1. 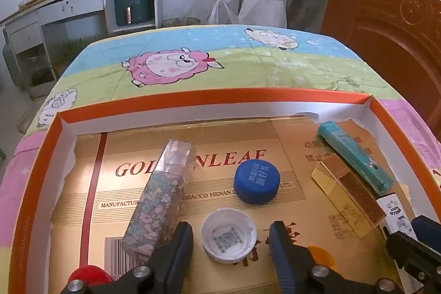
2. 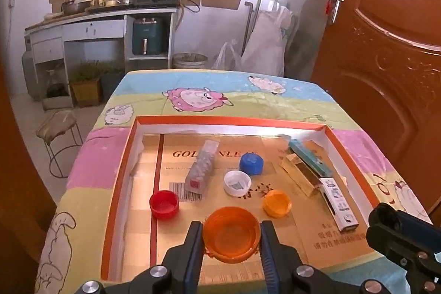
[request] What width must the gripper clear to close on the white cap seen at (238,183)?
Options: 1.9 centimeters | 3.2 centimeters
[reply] 3.2 centimeters
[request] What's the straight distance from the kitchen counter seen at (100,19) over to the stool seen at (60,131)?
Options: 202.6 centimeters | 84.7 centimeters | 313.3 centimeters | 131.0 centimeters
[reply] 84.7 centimeters
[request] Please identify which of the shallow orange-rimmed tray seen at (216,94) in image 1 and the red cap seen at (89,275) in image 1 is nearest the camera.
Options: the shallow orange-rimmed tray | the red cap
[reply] the red cap
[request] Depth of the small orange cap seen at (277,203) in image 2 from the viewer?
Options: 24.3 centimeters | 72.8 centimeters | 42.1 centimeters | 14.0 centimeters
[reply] 24.3 centimeters
